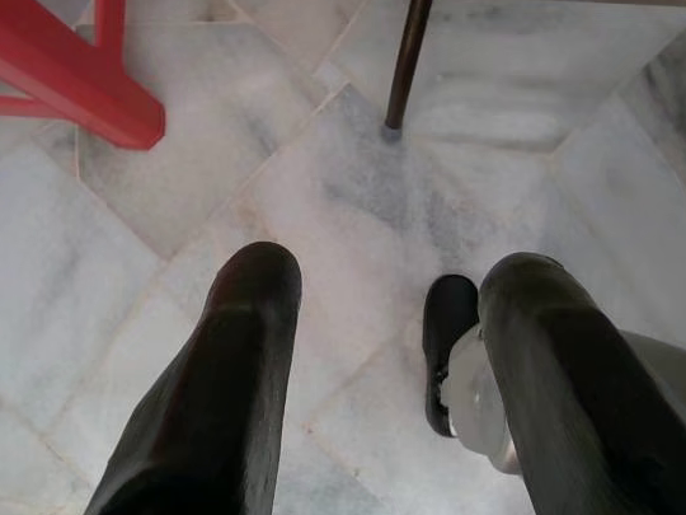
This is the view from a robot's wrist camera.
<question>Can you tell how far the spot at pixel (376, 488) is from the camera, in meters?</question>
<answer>0.630 m</answer>
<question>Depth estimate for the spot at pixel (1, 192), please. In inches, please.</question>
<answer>26.9 in</answer>
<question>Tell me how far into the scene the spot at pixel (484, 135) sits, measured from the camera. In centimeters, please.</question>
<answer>63.6 cm</answer>
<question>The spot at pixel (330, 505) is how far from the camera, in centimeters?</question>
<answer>63.5 cm</answer>
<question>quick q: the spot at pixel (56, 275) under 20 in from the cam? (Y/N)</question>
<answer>N</answer>
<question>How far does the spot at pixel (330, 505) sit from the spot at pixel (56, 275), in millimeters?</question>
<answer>464 mm</answer>
